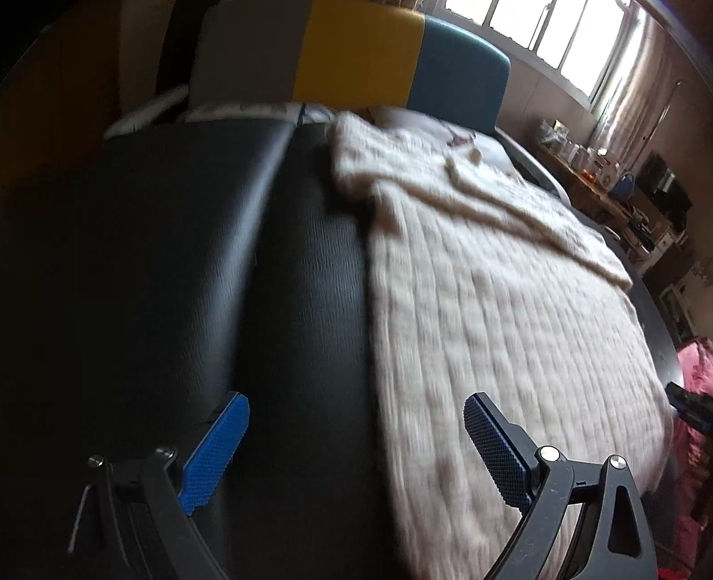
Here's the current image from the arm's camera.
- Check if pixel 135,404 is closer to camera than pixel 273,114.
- yes
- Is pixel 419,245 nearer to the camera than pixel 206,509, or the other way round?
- Pixel 206,509 is in front.
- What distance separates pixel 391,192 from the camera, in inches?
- 8.4 inches from the camera.
